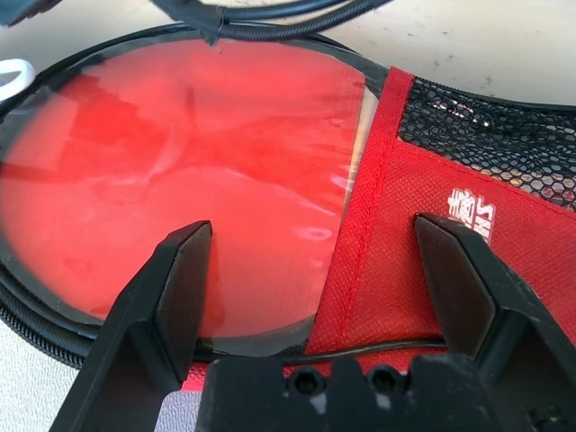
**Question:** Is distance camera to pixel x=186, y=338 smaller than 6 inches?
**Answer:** Yes.

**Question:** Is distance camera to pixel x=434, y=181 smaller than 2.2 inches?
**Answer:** No.

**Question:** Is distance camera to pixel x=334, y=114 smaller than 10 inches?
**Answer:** Yes.

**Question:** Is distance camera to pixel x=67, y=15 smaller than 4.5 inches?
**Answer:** No.

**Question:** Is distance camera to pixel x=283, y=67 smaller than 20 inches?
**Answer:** Yes.

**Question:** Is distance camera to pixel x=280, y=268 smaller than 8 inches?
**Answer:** Yes.

